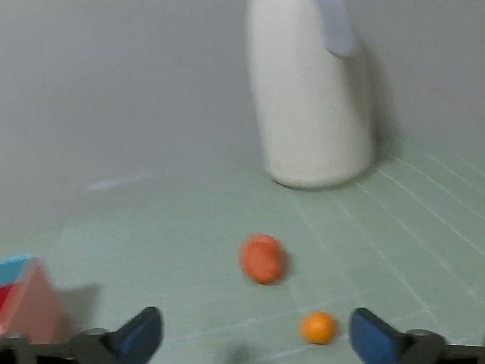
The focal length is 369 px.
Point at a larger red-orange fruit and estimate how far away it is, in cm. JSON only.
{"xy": [262, 258], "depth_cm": 25.7}
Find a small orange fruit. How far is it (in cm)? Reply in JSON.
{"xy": [318, 328], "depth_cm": 19.9}
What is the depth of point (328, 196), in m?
0.37
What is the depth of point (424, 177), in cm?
37.5
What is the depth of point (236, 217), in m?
0.36
